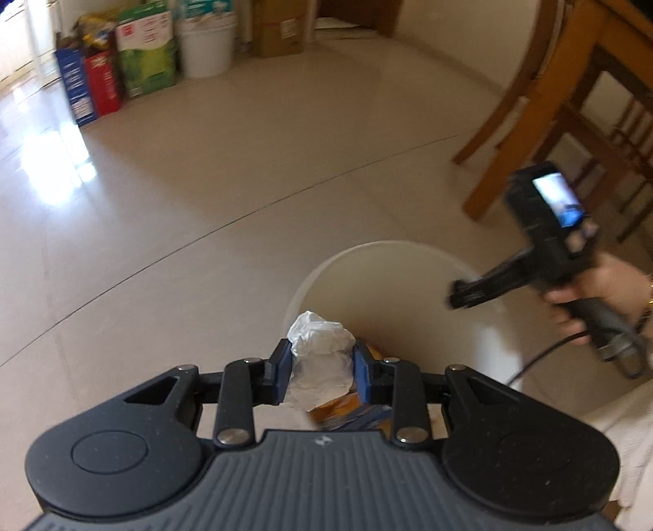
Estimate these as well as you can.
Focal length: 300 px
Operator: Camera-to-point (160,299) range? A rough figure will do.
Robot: The photo places point (160,299) at a depth of 20 inches.
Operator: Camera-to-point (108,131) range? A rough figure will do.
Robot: The photo places point (108,131) at a depth of 31 inches.
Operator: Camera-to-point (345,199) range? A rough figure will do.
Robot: The photo places point (345,199) at a depth of 28 inches.
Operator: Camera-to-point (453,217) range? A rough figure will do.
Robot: The photo places point (453,217) at a depth of 29 inches.
